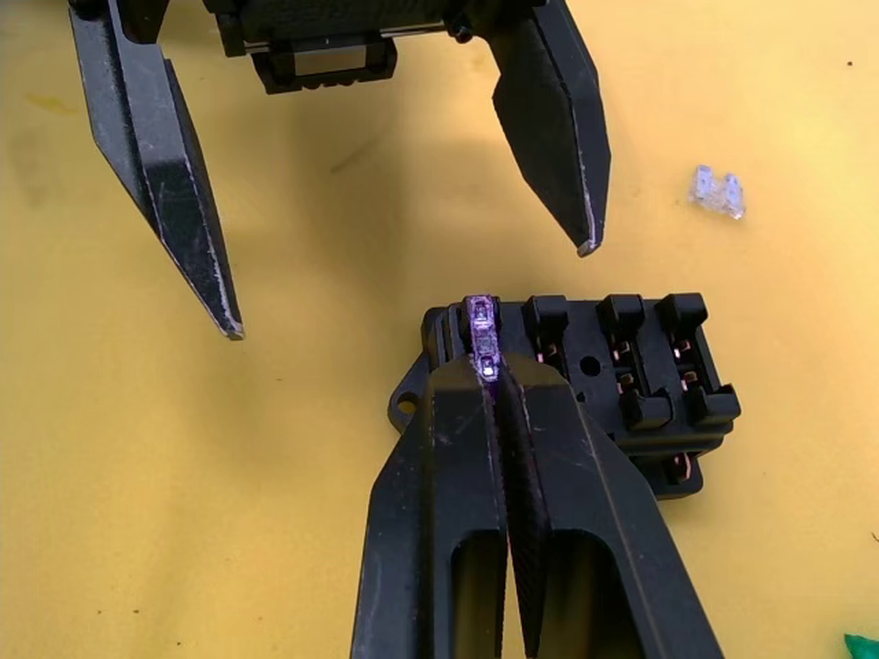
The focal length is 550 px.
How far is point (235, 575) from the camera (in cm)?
11.3
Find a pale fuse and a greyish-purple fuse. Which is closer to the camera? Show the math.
Pale fuse: at (718, 192), depth: about 19.3 cm
Greyish-purple fuse: at (480, 324), depth: about 10.7 cm
Depths: 10.7 < 19.3
Closer to the camera: greyish-purple fuse
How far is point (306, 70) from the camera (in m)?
0.138
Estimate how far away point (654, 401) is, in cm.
11.8
